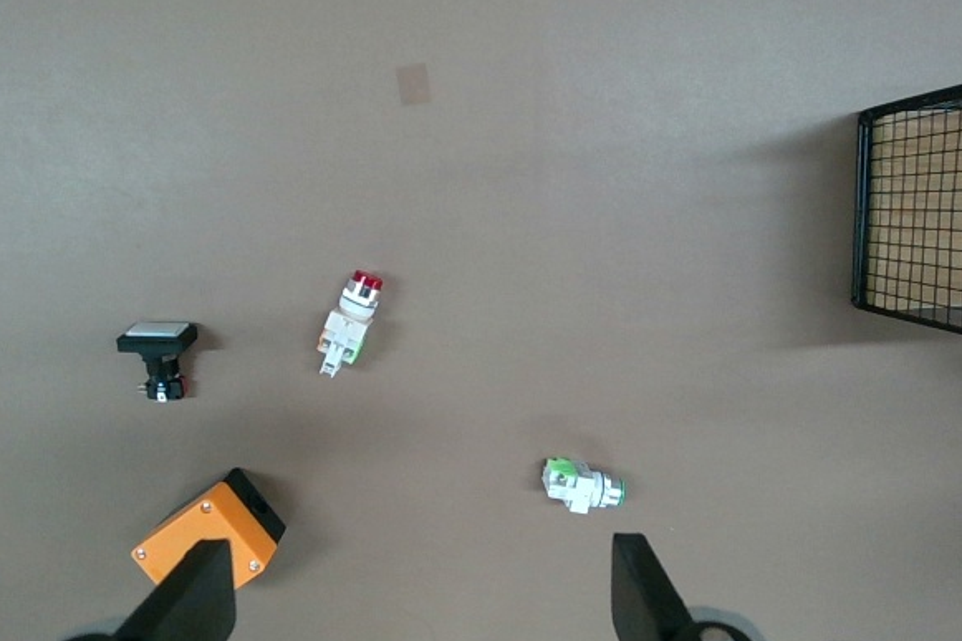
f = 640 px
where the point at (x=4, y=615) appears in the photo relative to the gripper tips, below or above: below
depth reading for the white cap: 49.2 cm
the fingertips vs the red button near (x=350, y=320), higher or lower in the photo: lower
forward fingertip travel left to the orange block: 30.9 cm
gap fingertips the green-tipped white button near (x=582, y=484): 36.9 cm
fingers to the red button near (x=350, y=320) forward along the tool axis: 33.1 cm
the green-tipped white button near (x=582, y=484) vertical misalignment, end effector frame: 10.8 cm down
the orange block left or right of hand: left
